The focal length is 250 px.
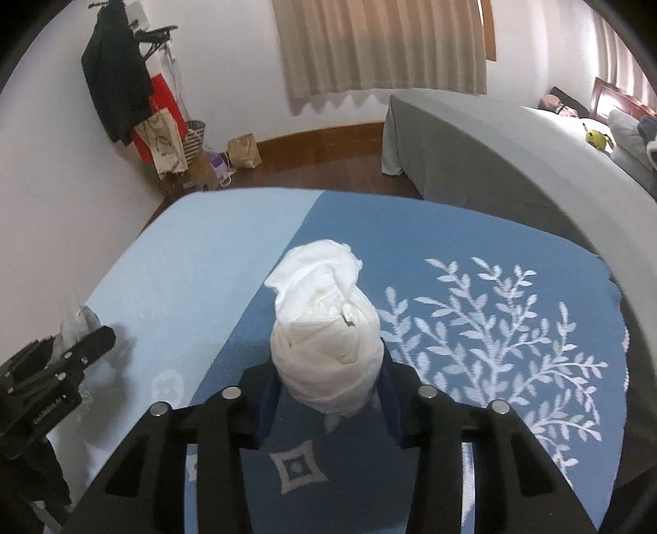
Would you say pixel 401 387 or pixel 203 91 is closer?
pixel 401 387

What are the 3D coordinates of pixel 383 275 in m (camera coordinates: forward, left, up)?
(0.178, -0.038, 0.003)

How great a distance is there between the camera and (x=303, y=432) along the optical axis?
116 mm

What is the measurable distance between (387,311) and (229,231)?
0.598 feet

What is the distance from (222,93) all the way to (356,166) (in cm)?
116.6

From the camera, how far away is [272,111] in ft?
5.06

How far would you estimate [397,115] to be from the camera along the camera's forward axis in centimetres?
112.5

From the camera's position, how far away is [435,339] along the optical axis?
0.14 meters

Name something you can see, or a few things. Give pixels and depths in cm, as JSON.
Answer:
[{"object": "blue tabletop", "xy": [513, 312], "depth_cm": 13.9}]

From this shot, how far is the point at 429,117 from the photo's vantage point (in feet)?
2.60

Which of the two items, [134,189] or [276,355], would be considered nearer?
[276,355]

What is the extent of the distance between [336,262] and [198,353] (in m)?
0.12

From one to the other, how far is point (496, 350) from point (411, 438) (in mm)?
101

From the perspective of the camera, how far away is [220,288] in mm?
196

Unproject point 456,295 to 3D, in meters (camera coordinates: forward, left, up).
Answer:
(0.156, -0.086, -0.011)

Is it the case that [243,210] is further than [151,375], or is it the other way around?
[243,210]

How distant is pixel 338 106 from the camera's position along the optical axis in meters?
1.56

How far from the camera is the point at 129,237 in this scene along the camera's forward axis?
1026mm
